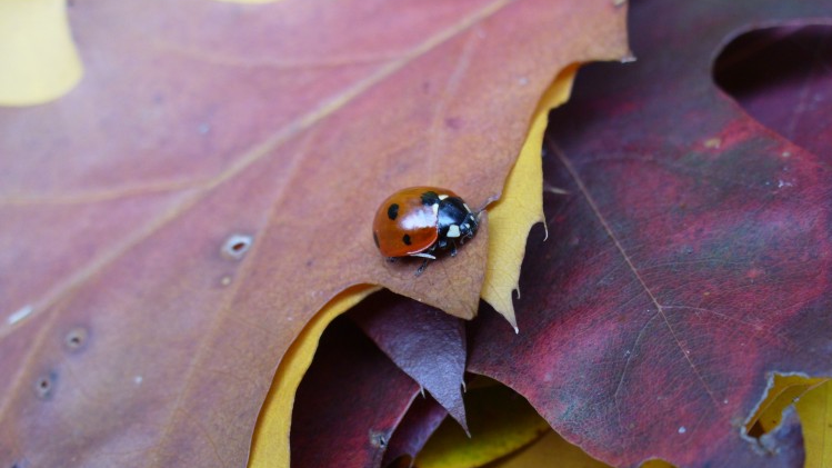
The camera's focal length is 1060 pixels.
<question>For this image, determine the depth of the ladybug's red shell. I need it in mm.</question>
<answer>67 mm.</answer>
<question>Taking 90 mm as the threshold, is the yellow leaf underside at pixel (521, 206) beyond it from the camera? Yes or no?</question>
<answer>No.</answer>
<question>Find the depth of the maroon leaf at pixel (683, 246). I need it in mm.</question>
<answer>67 mm.</answer>
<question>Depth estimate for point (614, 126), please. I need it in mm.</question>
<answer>77 mm.</answer>
